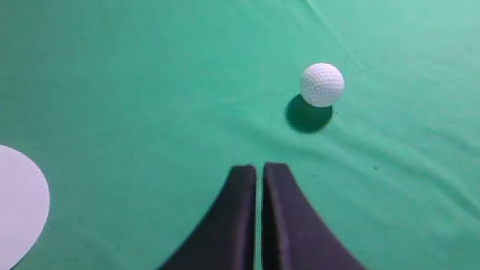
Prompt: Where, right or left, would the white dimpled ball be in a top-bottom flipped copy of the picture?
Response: right

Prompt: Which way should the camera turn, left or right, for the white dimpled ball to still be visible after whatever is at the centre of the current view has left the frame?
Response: right

